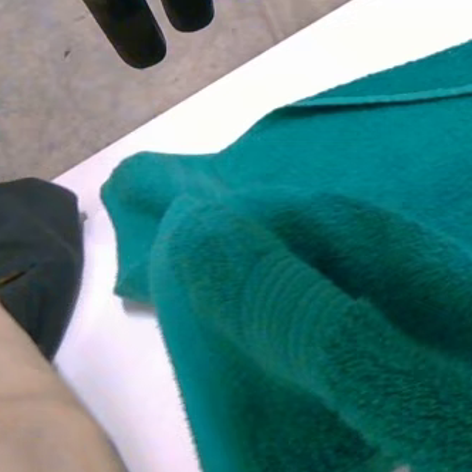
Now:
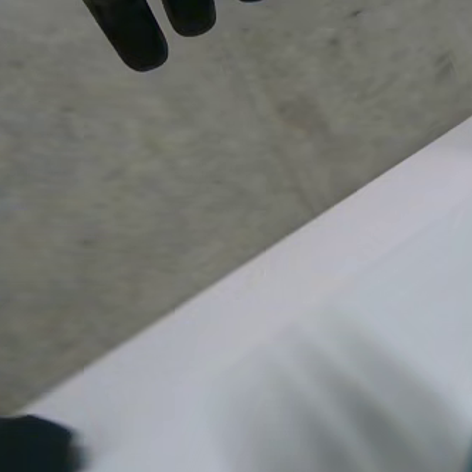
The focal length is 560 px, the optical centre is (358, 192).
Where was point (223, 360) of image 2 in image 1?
[199, 148]
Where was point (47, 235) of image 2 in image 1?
[29, 41]
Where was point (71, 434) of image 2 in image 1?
[73, 194]
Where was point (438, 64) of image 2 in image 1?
out of view
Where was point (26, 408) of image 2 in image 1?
hidden
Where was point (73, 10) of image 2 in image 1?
out of view
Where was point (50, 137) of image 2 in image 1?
out of view
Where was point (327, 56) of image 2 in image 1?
out of view
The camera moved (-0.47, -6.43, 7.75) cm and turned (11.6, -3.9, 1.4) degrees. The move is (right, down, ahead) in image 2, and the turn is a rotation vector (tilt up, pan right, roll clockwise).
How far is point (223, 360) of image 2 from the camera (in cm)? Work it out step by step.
Match in image 1: (199, 148)
Lens distortion: small
Corrected for the turn = (199, 148) rotated by (-11.6, 3.9, -1.4) degrees = (239, 265)
Shift in y = 265 - 360 = -95 px
Pixels from centre = 265 - 192 = 73 px
Depth = (focal length · move down - pixels from centre · move ahead) / shift = (560 · (-6.43) - 73 · 7.75) / (-95) = (-3600.8 - 565.75) / (-95) = -4166.55 / (-95) = 43.9 cm
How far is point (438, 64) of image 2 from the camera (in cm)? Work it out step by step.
Match in image 1: out of view, so can't triangulate
Estimated depth ≈ 64.4 cm
